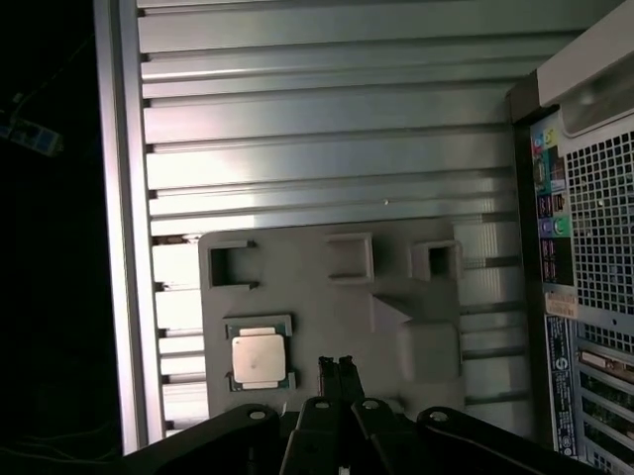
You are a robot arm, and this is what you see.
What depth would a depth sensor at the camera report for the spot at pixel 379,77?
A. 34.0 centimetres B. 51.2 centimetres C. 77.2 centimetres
A. 34.0 centimetres

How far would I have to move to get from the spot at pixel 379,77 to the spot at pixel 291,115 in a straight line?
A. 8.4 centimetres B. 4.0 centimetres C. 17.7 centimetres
A. 8.4 centimetres

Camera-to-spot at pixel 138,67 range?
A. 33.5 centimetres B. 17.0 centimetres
A. 33.5 centimetres

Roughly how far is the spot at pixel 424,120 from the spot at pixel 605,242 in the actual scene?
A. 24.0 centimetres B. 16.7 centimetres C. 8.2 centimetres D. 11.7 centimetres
B. 16.7 centimetres

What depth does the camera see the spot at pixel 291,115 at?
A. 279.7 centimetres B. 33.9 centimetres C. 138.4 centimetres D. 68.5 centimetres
B. 33.9 centimetres

